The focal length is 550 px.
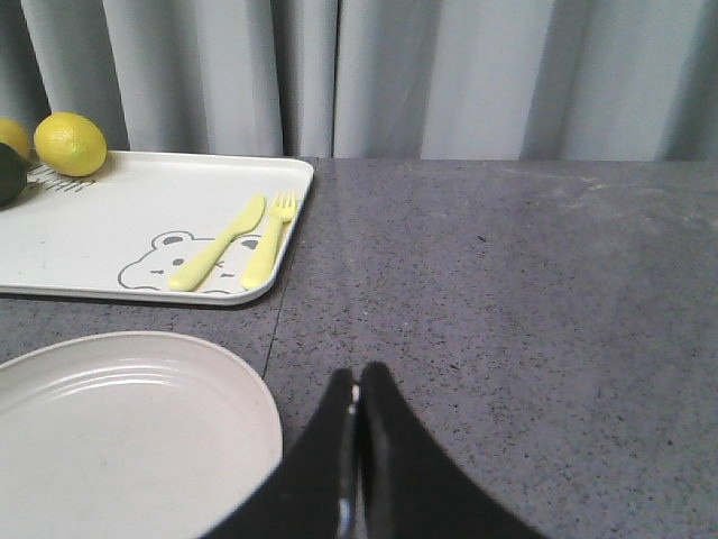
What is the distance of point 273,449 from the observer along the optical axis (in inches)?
11.10

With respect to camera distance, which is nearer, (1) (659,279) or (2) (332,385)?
(2) (332,385)

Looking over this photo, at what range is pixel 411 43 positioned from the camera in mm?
632

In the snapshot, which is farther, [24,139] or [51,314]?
[24,139]

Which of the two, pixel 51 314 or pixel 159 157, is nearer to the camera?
pixel 51 314

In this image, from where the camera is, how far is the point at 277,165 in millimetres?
624

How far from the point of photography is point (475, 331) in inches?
15.60

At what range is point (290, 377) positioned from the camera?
35.7cm

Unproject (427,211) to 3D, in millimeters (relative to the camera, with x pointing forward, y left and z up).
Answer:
(553, -73, 45)

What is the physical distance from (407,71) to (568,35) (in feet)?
0.586

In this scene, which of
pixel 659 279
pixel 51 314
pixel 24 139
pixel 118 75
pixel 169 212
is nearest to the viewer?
pixel 51 314

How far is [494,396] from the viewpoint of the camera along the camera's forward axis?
343mm

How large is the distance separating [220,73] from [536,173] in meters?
0.381

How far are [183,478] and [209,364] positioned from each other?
70 millimetres

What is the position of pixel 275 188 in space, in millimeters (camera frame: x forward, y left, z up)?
(587, 85, 73)

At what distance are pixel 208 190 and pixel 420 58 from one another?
0.938 ft

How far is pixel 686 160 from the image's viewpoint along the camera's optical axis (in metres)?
0.683

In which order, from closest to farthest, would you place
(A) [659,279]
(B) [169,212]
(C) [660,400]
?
(C) [660,400], (A) [659,279], (B) [169,212]

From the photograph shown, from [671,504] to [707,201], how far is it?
40.5 centimetres

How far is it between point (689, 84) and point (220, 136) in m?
0.550

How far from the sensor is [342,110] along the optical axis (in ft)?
2.134

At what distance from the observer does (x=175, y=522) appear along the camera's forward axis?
0.887 feet

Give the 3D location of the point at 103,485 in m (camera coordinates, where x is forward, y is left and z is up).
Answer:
(0.289, 0.130, -0.119)
